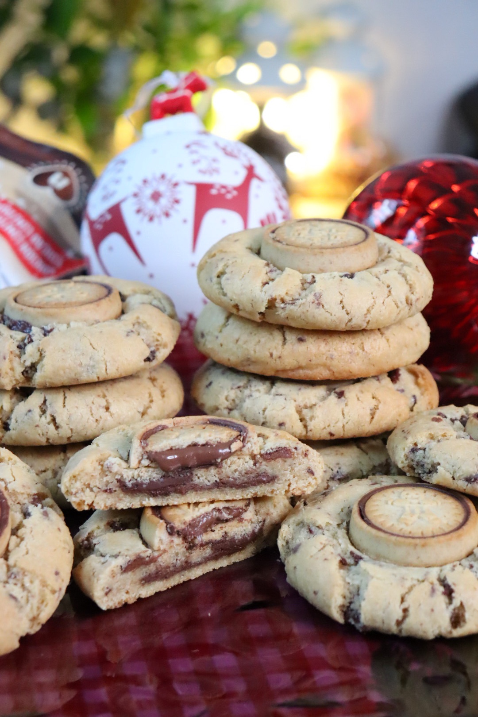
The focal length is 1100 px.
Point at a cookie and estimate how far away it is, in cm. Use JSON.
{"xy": [188, 465], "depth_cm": 35.4}
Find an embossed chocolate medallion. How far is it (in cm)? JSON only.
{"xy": [320, 246], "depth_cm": 39.1}
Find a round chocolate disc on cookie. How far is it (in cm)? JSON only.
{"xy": [63, 303], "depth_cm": 39.3}
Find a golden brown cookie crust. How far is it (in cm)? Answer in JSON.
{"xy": [316, 402], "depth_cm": 38.7}
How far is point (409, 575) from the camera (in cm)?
33.2
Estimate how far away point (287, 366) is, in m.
0.384
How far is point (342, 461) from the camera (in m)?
0.394
